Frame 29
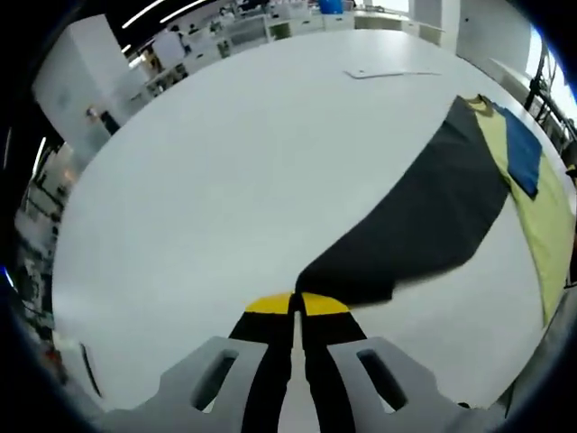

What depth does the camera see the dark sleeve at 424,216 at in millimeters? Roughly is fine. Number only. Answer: 151
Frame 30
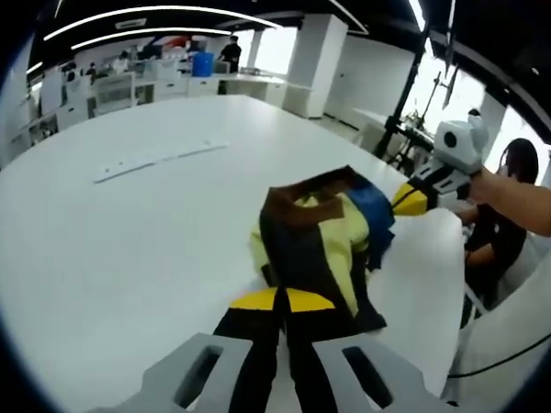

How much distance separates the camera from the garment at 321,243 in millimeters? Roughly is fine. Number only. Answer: 136
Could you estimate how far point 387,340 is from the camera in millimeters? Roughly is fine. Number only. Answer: 147
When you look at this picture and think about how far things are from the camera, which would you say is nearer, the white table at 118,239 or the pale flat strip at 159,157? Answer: white table
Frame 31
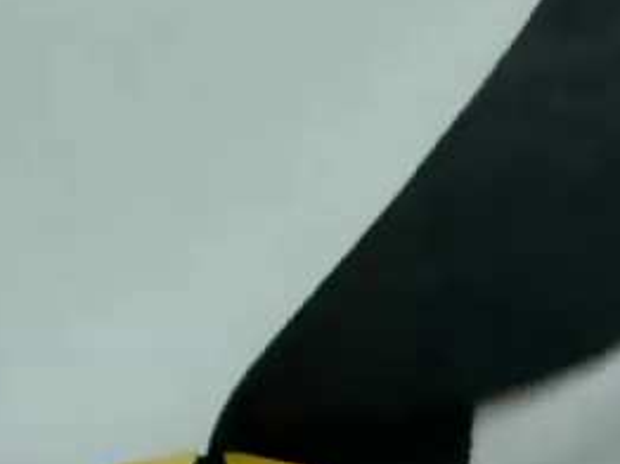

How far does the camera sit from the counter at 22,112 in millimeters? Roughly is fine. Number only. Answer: 220
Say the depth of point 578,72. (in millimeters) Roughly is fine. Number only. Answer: 181
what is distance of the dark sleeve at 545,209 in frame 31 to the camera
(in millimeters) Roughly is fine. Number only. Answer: 163
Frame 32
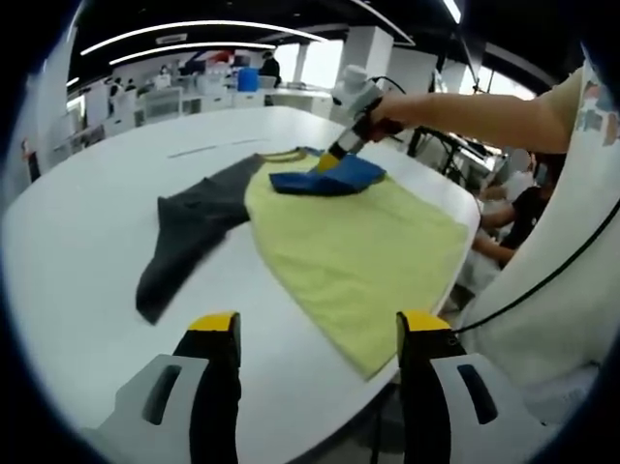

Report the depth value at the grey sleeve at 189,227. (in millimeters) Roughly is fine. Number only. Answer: 215
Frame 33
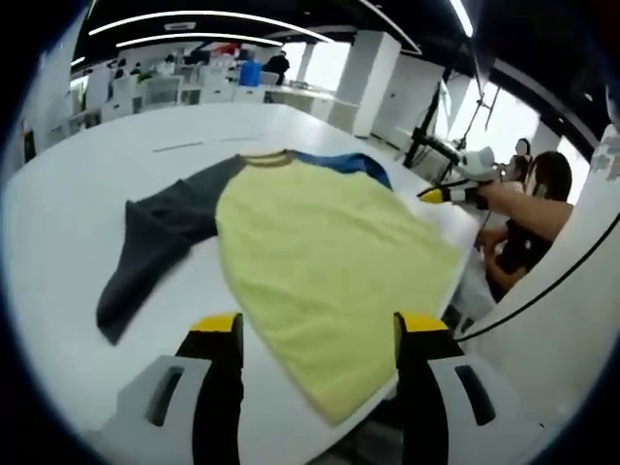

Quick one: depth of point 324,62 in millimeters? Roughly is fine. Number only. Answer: 4091
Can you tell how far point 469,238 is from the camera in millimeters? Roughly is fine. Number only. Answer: 403
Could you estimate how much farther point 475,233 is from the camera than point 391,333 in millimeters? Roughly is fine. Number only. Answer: 262
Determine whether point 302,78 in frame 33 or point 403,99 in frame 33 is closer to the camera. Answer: point 403,99 in frame 33
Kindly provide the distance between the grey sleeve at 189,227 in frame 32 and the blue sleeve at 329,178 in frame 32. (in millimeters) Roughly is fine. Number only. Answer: 244
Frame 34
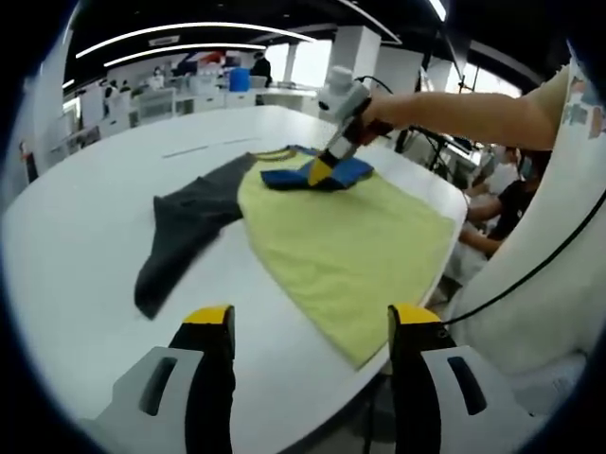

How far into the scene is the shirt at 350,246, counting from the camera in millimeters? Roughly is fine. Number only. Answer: 257
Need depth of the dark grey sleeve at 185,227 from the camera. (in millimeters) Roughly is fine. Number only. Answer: 217
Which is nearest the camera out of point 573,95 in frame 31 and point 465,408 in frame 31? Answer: point 465,408 in frame 31
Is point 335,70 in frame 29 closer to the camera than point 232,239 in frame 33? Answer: No
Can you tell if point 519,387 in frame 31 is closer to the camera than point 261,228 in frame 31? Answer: Yes
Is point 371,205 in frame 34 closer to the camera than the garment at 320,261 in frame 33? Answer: No
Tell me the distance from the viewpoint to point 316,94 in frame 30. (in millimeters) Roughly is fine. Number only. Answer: 3519
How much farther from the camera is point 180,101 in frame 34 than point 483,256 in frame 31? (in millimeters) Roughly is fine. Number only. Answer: 1459
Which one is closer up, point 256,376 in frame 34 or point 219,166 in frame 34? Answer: point 256,376 in frame 34
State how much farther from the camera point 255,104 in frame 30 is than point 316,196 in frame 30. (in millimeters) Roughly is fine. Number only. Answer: 622
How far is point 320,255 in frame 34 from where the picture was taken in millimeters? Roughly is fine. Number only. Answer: 236
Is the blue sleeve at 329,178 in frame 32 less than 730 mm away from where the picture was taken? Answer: Yes
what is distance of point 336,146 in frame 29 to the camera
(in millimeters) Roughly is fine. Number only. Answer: 213
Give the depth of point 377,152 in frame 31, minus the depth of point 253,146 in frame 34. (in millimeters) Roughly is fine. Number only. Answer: -307
